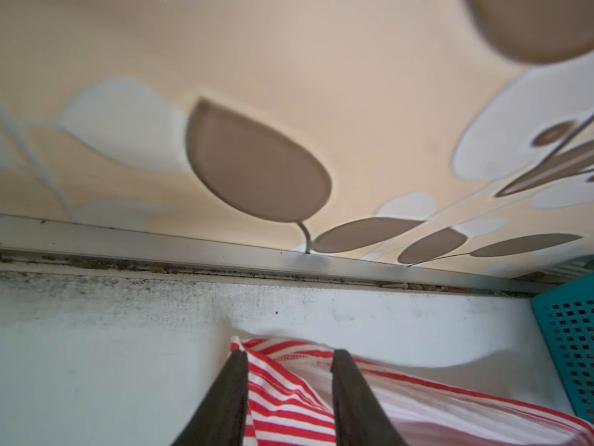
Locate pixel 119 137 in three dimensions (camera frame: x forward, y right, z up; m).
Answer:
(0.114, -0.083, 0.037)

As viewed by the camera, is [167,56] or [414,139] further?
[414,139]

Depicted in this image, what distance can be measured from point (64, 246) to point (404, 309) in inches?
12.15

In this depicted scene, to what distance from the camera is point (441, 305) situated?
0.314 m

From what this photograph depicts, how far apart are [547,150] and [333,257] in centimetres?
18.3

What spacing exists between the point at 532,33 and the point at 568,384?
0.506 metres

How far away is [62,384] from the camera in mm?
134

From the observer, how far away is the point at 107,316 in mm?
154

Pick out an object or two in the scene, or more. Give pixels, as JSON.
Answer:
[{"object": "teal plastic basket", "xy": [591, 348]}]

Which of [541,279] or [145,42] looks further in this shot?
[541,279]

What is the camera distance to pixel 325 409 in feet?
0.567

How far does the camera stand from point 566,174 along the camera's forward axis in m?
0.173

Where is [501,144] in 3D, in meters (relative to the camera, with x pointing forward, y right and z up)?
(0.140, 0.113, 0.040)

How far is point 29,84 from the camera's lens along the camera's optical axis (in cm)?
9.0

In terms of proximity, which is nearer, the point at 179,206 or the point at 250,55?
the point at 250,55

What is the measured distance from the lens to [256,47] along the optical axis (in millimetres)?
86

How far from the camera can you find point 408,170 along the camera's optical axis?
15.4 cm

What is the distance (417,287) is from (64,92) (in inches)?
14.07
